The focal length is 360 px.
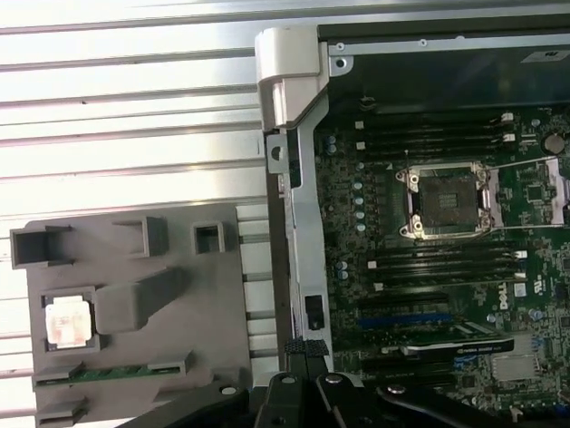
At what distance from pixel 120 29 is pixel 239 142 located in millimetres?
177

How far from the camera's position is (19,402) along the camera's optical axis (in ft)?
1.179

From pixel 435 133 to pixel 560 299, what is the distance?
0.212 meters

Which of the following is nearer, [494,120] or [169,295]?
[169,295]

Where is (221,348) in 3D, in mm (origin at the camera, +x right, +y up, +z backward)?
(-65, -137, -363)

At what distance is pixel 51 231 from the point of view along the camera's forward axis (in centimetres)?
34.6

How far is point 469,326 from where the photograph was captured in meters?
0.314

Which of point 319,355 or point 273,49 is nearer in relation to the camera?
point 319,355

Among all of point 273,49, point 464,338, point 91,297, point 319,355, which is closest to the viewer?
point 319,355

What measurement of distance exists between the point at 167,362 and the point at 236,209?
0.534 ft

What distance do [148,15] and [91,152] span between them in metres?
0.158

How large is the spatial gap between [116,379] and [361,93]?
1.131ft

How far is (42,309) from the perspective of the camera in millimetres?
356

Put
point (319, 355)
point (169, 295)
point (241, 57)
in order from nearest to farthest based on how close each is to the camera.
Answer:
point (319, 355) → point (169, 295) → point (241, 57)

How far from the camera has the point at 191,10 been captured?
38.1cm

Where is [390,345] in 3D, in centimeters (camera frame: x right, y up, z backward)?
(8.6, -10.8, -29.3)

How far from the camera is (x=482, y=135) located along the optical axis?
36.4 centimetres

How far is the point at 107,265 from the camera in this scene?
0.361 metres

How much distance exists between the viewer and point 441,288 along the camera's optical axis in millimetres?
358

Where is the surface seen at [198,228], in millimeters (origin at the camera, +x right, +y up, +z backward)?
(-79, -13, -330)

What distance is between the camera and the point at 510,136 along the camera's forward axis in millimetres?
349

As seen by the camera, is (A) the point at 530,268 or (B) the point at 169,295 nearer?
(B) the point at 169,295

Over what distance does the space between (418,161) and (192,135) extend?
234 mm
